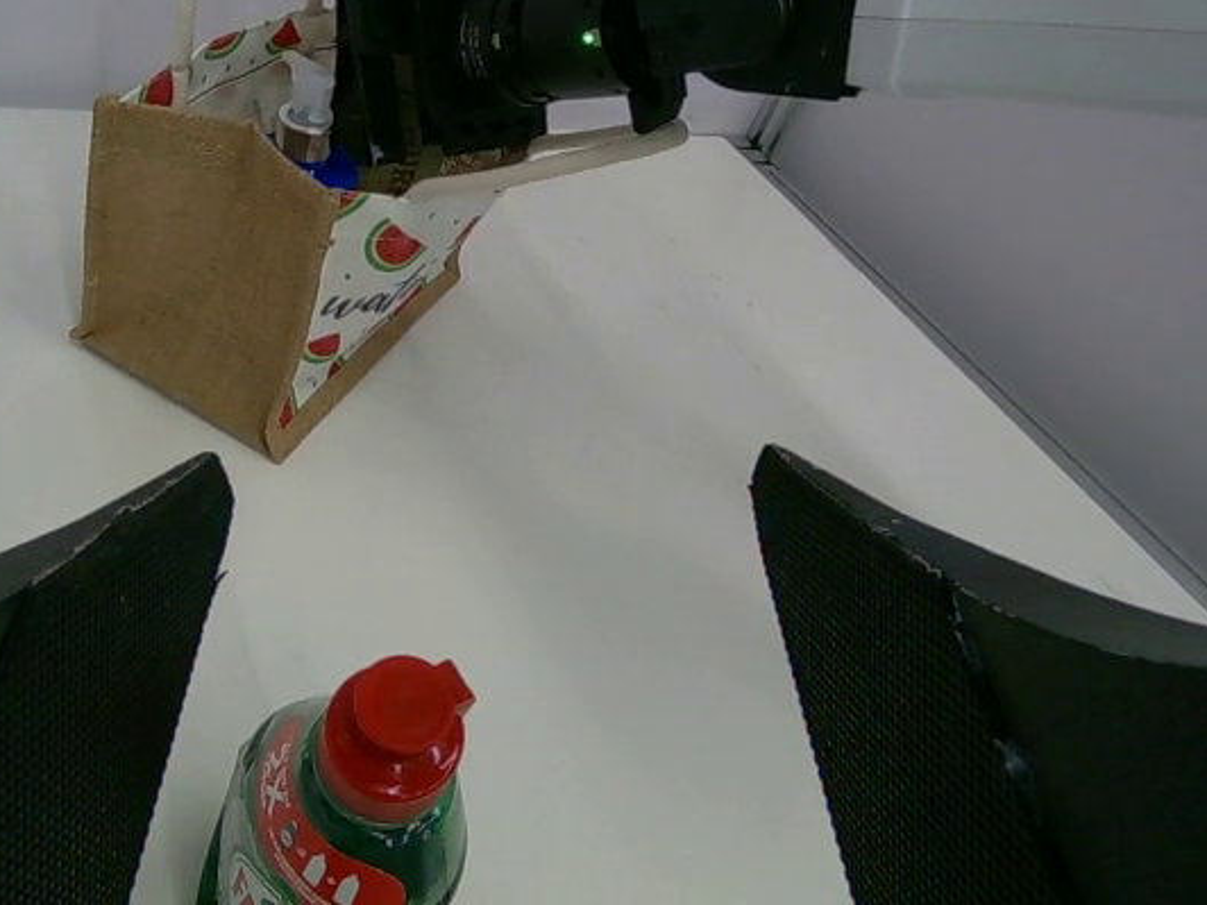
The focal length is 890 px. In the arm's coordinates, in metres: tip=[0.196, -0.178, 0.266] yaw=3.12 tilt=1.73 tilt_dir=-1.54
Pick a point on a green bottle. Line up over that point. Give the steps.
Green bottle: pixel (345, 804)
Where the gripper would land: (412, 660)
Offset right in the picture ≈ -0.009 m
Offset up in the picture ≈ -0.023 m
Picture right, in the arm's axes = (cos(yaw), sin(yaw)) = (cos(3.12), sin(3.12)) = (-1.000, 0.022)
Picture up, in the arm's axes = (-sin(yaw), cos(yaw)) = (-0.022, -1.000)
Move = offset right · picture right + offset up · picture up = -0.009 · (-1.000, 0.022) + (-0.023) · (-0.022, -1.000) = (0.010, 0.023) m
New position = tip + move = (0.196, -0.178) + (0.010, 0.023) = (0.206, -0.155) m
Length of the move = √(0.010² + 0.023²) = 0.025 m
Lined up before the move (within 0.02 m)? 0.025 ≥ 0.02, so no
